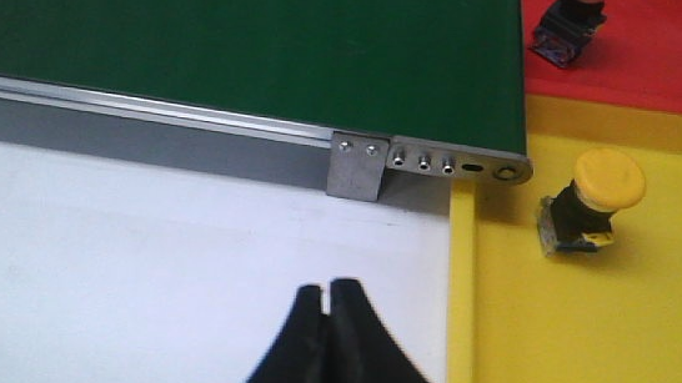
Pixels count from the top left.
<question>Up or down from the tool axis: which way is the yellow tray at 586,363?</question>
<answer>Down</answer>
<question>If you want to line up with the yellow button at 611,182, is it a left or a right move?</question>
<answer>Right</answer>
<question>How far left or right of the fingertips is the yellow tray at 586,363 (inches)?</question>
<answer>Right: 5.6 inches</answer>
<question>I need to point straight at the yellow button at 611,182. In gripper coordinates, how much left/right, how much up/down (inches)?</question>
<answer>Right: 5.8 inches, then down: 2.1 inches</answer>
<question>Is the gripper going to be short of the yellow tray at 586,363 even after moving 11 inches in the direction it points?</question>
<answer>No</answer>
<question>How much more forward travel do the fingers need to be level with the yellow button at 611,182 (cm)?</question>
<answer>20.7 centimeters</answer>
